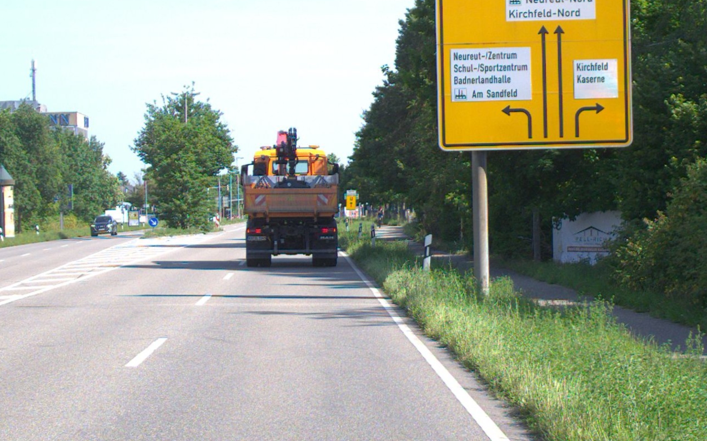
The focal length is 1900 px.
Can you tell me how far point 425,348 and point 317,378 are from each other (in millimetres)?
3612

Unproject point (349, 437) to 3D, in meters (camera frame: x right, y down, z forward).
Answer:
(-0.03, 1.43, 12.56)

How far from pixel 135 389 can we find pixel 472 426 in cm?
371

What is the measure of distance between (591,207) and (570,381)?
34.2 m

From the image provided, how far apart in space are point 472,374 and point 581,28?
604 inches

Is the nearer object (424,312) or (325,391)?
(325,391)

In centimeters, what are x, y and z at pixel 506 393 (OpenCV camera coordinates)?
(124, 139, 1540)

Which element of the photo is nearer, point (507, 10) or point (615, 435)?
point (615, 435)

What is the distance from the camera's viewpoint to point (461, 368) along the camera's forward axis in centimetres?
1813

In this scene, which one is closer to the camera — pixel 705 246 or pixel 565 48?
pixel 705 246

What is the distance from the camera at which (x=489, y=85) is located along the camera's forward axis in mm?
31729

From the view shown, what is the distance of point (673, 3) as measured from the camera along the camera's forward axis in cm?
4928

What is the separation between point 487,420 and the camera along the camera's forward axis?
44.7 ft

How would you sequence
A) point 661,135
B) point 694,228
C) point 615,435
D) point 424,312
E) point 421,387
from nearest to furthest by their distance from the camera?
point 615,435 < point 421,387 < point 424,312 < point 694,228 < point 661,135

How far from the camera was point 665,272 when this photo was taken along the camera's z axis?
104 feet

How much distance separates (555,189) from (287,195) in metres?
7.15

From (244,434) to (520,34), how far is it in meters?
19.9

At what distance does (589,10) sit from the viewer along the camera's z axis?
31704mm

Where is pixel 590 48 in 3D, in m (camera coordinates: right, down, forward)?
(3.93, -2.84, 31.71)

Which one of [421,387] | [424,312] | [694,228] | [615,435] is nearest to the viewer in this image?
[615,435]

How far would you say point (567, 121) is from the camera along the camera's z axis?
104 feet

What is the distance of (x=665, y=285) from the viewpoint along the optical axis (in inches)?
1225

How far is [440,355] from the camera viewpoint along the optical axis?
19.4m
